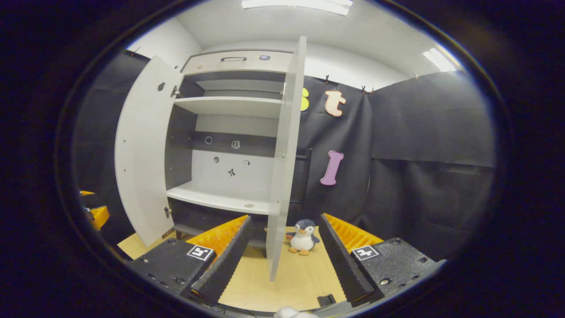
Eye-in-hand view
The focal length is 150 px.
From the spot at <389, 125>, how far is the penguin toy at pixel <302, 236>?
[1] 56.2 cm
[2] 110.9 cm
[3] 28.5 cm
[2]

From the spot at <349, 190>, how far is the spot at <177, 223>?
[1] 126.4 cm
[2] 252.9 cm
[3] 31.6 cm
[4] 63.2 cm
[1]

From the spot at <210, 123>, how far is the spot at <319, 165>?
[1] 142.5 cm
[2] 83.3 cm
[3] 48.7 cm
[2]

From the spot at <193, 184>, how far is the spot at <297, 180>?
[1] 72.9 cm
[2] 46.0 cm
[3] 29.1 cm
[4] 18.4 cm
[1]

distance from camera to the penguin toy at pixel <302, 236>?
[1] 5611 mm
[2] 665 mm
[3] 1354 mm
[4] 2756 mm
[2]

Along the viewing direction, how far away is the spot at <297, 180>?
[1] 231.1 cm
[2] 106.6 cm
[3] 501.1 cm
[2]

